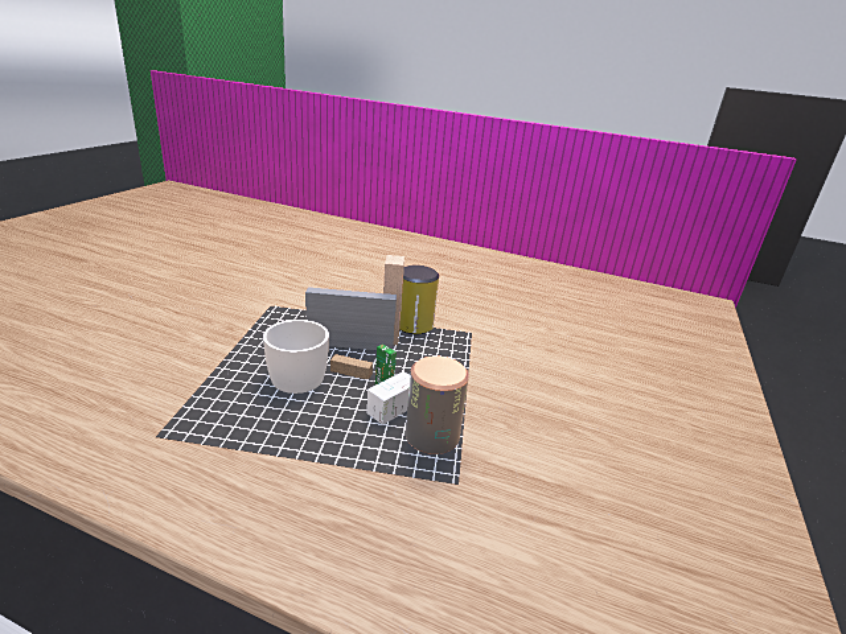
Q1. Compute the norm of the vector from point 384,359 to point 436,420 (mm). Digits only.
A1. 152

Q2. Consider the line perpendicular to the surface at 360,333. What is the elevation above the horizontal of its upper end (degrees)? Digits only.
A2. 0

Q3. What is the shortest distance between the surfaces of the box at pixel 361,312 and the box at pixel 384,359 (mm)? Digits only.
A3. 97

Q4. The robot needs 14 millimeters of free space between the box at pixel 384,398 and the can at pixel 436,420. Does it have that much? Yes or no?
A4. Yes.

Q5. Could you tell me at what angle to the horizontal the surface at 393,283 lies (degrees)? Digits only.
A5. 90

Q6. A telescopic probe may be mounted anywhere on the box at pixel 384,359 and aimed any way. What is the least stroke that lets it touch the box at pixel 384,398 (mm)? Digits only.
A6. 11

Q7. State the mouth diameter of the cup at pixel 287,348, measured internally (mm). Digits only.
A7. 86

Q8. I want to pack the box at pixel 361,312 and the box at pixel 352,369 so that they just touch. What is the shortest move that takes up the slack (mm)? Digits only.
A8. 56

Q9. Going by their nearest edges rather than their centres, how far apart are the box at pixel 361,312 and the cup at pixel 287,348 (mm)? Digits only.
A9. 52

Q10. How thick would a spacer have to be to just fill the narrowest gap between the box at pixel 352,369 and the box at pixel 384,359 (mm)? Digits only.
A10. 20

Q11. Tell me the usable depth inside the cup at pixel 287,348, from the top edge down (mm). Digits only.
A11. 75

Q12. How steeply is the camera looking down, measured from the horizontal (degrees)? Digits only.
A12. 28

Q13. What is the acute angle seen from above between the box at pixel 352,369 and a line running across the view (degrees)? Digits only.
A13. 15

